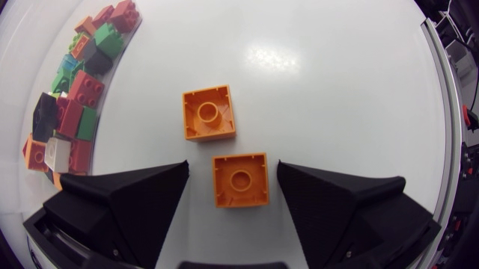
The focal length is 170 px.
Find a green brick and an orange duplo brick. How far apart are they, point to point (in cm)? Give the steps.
Green brick: at (108, 40), depth ≈ 12.2 cm
Orange duplo brick: at (240, 170), depth ≈ 9.7 cm
Difference in the image plane ≈ 16.9 cm
Depth difference = 12.2 − 9.7 = 2.5 cm
Total distance = √(difference in the image plane² + depth difference²) = √(16.9² + 2.5²) = 17.1 cm
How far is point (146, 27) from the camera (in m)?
0.159
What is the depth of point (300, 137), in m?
0.118
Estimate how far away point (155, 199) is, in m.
0.066
